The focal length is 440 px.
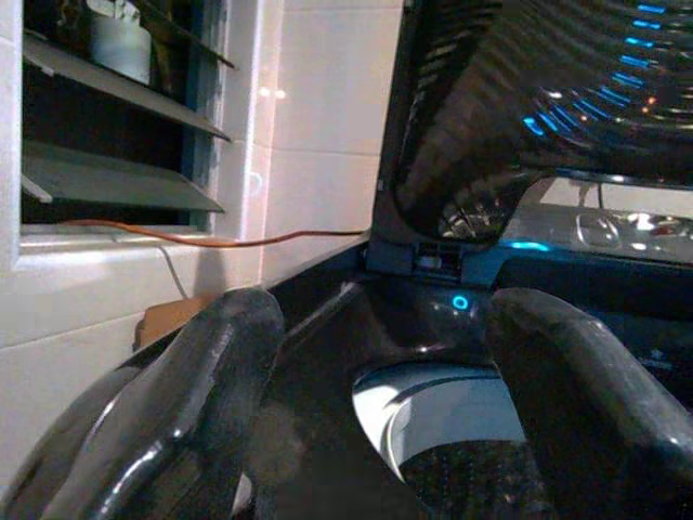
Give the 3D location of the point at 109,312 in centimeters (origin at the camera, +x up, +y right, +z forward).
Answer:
(-7.1, -34.5, 61.6)

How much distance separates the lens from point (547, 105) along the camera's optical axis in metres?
0.43

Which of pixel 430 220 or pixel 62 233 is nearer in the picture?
pixel 430 220

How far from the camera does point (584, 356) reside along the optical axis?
69 mm

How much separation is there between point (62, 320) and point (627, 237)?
68.9cm

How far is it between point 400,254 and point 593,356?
0.43 metres

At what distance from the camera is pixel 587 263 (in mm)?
467

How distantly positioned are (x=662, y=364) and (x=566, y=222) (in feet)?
0.60

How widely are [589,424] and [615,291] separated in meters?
0.47

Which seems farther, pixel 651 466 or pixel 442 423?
pixel 442 423

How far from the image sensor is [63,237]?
603 mm

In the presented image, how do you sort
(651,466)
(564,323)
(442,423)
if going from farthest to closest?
(442,423)
(564,323)
(651,466)

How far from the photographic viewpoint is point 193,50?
96.2cm

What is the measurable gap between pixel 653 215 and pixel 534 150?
0.785 ft

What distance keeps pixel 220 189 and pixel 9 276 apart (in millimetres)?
549

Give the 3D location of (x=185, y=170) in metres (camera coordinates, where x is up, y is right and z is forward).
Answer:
(0.211, -0.386, 1.005)

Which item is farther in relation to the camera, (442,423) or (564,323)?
(442,423)

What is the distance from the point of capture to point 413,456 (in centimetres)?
51.6

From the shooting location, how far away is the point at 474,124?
0.44 metres

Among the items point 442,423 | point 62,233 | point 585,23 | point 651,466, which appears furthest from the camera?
point 62,233

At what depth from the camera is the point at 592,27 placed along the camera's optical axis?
0.41m

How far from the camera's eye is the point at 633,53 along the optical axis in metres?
0.41

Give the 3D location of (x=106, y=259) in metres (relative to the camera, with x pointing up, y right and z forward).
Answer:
(0.004, -0.344, 0.607)
